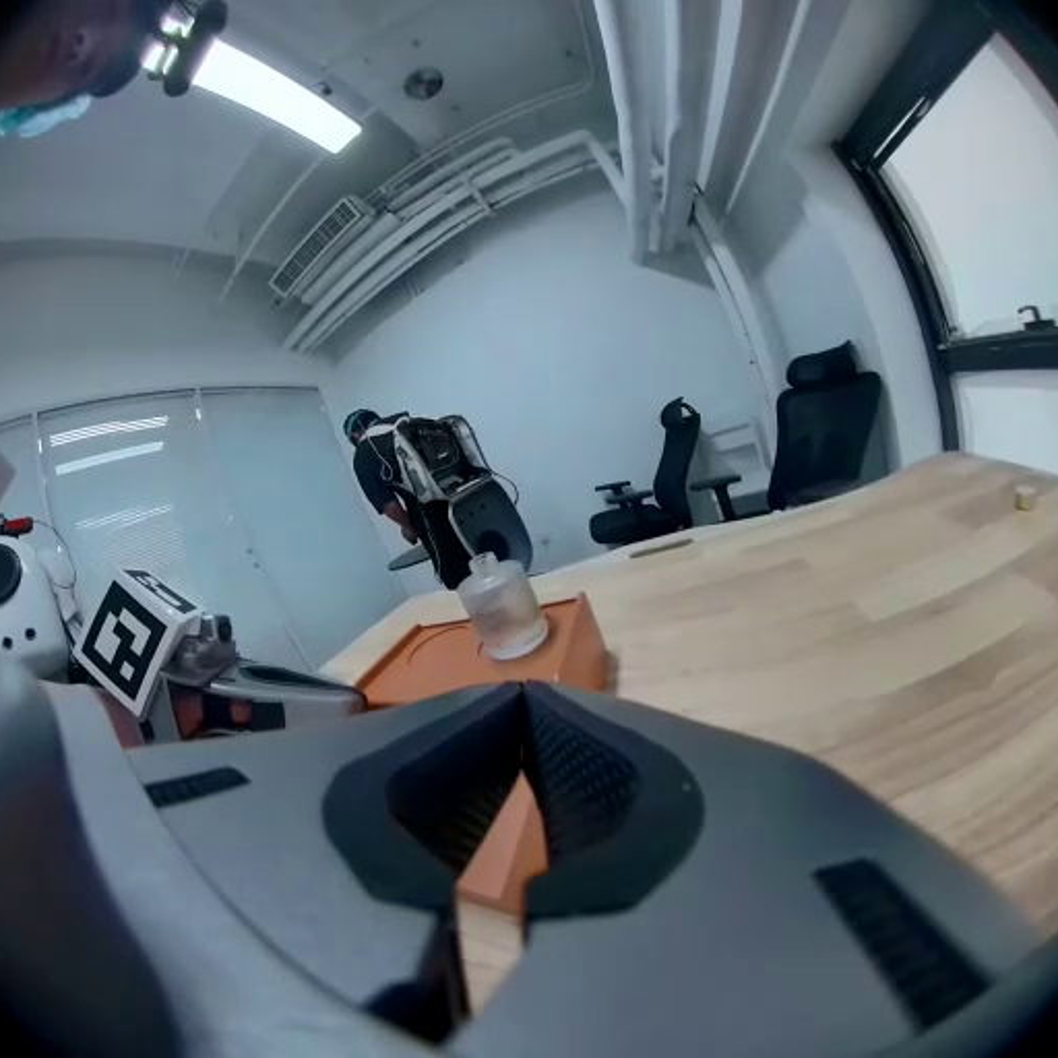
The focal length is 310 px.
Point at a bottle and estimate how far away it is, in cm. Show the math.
Location: (501, 602)
Endpoints: (470, 618), (532, 590)
Apparent span = sqrt((532 - 470)^2 + (618 - 590)^2) = 68 px
Actual span ≈ 6.2 cm
Depth = focal length * actual span / apparent span = 310 * 6.2 / 68 = 28.3 cm
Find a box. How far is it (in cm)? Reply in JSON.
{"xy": [474, 658], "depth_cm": 30.6}
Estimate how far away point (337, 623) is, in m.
2.09
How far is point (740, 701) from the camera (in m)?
0.20
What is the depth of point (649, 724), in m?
0.08
